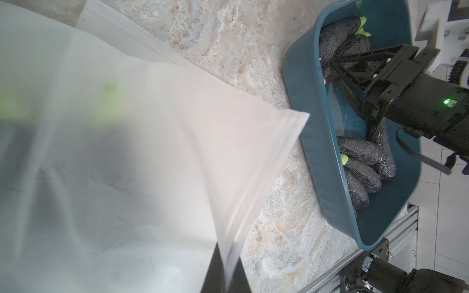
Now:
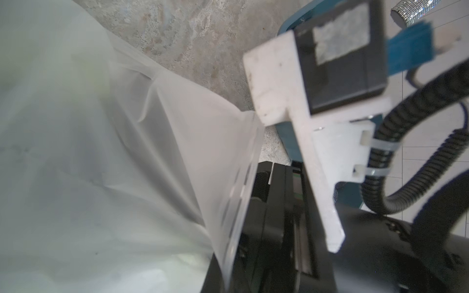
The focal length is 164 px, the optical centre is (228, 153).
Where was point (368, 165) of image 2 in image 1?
moved
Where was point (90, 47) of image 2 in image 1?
[119, 42]
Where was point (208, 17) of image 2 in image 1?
[237, 8]
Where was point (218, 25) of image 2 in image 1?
[246, 16]
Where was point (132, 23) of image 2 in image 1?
[160, 16]
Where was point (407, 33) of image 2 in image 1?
moved
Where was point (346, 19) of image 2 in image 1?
moved
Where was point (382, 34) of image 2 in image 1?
moved
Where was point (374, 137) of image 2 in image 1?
moved
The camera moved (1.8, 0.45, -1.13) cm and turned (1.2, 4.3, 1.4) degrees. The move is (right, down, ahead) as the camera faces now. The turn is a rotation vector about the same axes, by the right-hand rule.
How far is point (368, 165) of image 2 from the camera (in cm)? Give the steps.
Match in image 1: it moved, so can't triangulate
Estimated depth ≈ 8.1 cm
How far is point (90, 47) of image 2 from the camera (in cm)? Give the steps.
Match in image 1: (119, 42)
Lens distortion: small, but non-square pixels can throw off triangulation
Estimated depth ≈ 16.5 cm
